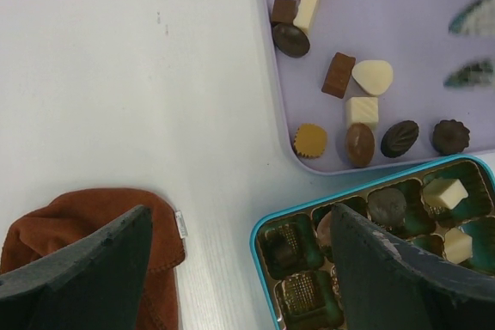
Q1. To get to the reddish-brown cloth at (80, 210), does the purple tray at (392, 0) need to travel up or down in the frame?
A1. down

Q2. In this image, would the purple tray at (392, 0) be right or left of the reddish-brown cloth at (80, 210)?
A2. right

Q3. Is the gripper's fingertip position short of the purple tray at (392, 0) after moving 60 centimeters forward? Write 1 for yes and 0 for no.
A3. 0

